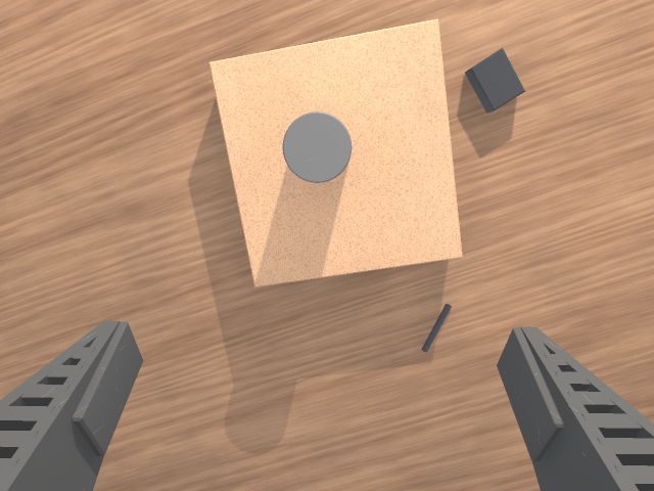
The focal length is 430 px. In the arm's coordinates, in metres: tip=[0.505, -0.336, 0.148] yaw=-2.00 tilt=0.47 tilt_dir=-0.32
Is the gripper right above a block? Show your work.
Block: at (495, 81)
Spot straight below the gripper: (336, 239)
Gap right in the image ≈ 0.089 m
Gap up in the image ≈ 0.091 m
Image right, in the arm's axes = (cos(yaw), sin(yaw)) = (cos(-2.00), sin(-2.00)) = (-0.416, -0.909)
Image up, in the arm's axes = (-sin(yaw), cos(yaw)) = (0.909, -0.416)
Move = gap right × image right + gap up × image up = 0.089 × (-0.416, -0.909) + 0.091 × (0.909, -0.416) = (0.046, -0.119) m
Target = tip + move = (0.505, -0.336) + (0.046, -0.119) = (0.551, -0.455) m
Length of the move = √(0.046² + (-0.119)²) = 0.128 m
Lined up (within 0.02 m)? 0.128 ≥ 0.02, so no
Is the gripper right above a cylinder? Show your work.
Cylinder: at (317, 147)
Spot straight below the gripper: (336, 239)
Gap right in the image ≈ -0.008 m
Gap up in the image ≈ 0.052 m
Image right, in the arm's axes = (cos(yaw), sin(yaw)) = (cos(-2.00), sin(-2.00)) = (-0.416, -0.909)
Image up, in the arm's axes = (-sin(yaw), cos(yaw)) = (0.909, -0.416)
Move = gap right × image right + gap up × image up = -0.008 × (-0.416, -0.909) + 0.052 × (0.909, -0.416) = (0.051, -0.014) m
Target = tip + move = (0.505, -0.336) + (0.051, -0.014) = (0.556, -0.350) m
Length of the move = √(0.051² + (-0.014)²) = 0.053 m
Lined up (within 0.02 m)? 0.053 ≥ 0.02, so no
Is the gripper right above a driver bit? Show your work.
Driver bit: at (436, 327)
Spot straight below the gripper: (336, 239)
Gap right in the image ≈ 0.069 m
Gap up in the image ≈ -0.064 m
Image right, in the arm's axes = (cos(yaw), sin(yaw)) = (cos(-2.00), sin(-2.00)) = (-0.416, -0.909)
Image up, in the arm's axes = (-sin(yaw), cos(yaw)) = (0.909, -0.416)
Move = gap right × image right + gap up × image up = 0.069 × (-0.416, -0.909) + (-0.064) × (0.909, -0.416) = (-0.087, -0.036) m
Target = tip + move = (0.505, -0.336) + (-0.087, -0.036) = (0.418, -0.372) m
Length of the move = √((-0.087)² + (-0.036)²) = 0.094 m
Lined up (within 0.02 m)? 0.094 ≥ 0.02, so no
